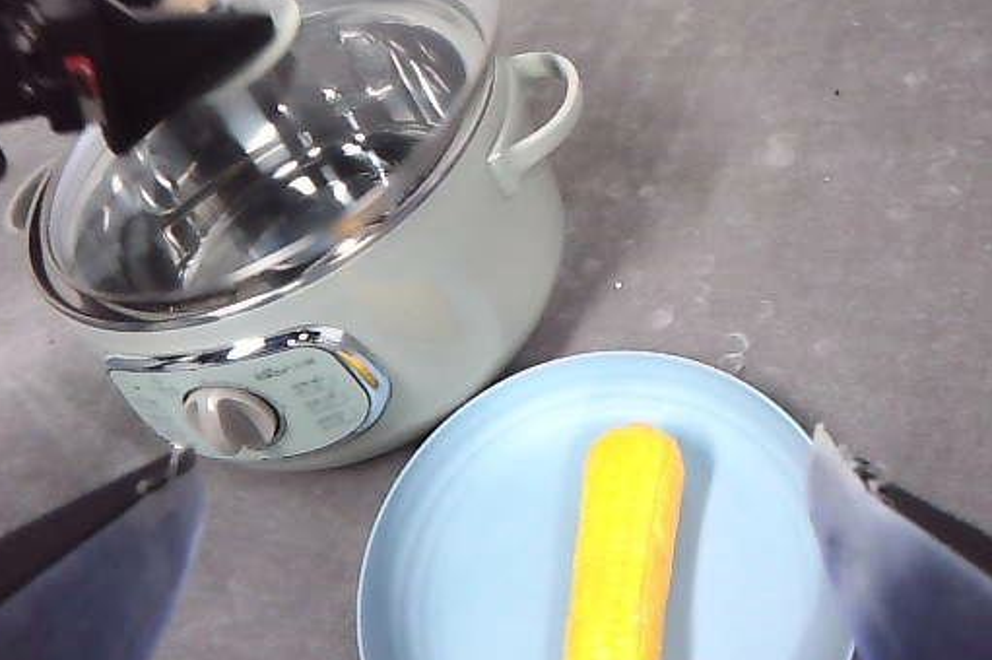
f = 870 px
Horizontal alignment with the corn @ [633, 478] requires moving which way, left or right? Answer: right
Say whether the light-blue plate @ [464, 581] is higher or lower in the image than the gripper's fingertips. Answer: lower
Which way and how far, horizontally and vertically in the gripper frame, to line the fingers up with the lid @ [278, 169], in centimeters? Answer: left 13.7, down 4.1
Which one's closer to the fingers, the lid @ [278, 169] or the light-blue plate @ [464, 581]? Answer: light-blue plate
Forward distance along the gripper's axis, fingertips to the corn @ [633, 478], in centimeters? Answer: 18.2
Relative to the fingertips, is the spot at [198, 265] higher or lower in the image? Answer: higher
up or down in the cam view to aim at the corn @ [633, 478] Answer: down
